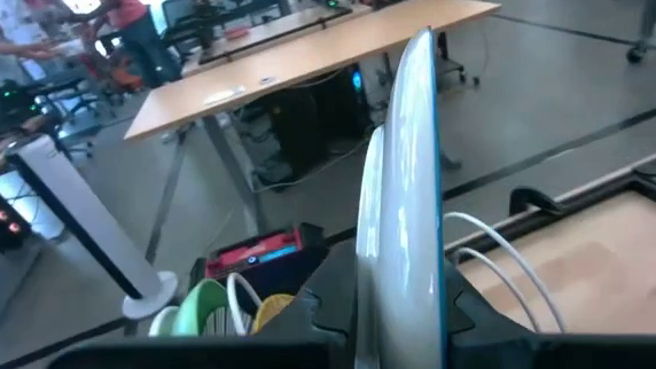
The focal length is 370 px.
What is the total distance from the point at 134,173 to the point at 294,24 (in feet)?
6.440

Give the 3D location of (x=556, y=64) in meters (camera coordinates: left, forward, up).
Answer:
(-1.752, 2.794, 0.918)

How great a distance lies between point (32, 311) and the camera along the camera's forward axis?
6.907 feet

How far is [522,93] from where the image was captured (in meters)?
2.591

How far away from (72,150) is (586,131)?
4561 mm

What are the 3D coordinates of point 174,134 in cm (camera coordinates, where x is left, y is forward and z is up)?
(154.4, 379.4, 50.2)

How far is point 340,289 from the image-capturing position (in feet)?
0.242

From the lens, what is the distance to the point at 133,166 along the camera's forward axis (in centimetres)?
341.5

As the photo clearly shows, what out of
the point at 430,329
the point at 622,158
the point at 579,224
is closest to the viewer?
the point at 430,329

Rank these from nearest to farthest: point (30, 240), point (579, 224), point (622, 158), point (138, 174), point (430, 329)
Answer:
point (430, 329)
point (579, 224)
point (622, 158)
point (30, 240)
point (138, 174)

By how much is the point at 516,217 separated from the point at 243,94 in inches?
53.75

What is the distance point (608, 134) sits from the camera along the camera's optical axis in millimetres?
1991

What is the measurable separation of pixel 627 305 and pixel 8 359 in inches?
98.89

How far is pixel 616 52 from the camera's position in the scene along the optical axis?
269.8 centimetres

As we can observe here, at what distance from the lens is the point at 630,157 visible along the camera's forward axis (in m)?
1.812

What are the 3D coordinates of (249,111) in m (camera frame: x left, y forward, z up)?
(0.454, 2.177, 0.421)

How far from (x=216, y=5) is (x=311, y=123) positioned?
1147 millimetres

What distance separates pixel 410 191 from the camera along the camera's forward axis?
0.237 ft

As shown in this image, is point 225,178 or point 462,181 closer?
point 462,181

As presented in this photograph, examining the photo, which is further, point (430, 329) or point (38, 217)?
point (38, 217)

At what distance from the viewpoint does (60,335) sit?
1881 millimetres

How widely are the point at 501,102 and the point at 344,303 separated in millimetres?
2841

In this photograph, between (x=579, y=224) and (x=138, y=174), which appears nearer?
(x=579, y=224)
